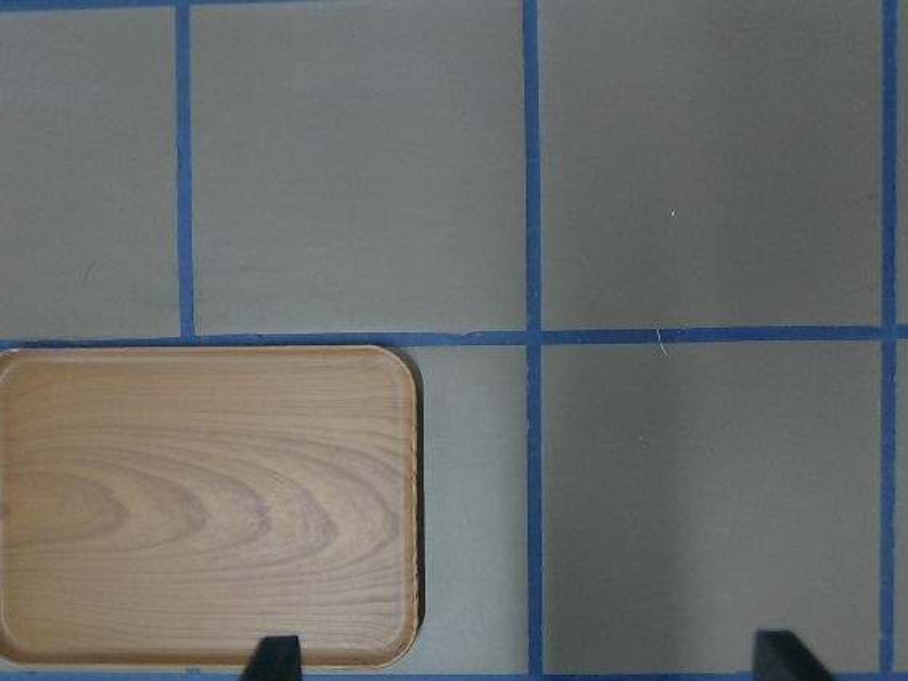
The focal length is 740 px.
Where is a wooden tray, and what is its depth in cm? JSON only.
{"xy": [189, 504], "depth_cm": 52.3}
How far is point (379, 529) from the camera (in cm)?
51.8
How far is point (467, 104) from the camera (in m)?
0.514
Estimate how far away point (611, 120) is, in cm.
51.0
